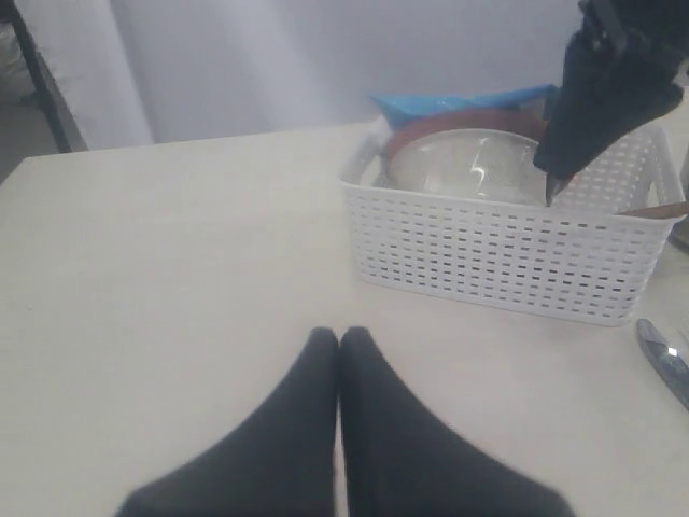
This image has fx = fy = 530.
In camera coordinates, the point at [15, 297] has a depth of 17.2 inches.
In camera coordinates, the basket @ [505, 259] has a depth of 14.0 inches.
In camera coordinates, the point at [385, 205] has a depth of 14.5 inches.
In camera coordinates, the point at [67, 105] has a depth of 34.6 inches.
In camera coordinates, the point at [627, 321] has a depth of 14.3 inches.
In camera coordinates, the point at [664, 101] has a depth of 9.2 inches.
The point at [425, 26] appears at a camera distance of 35.1 inches.
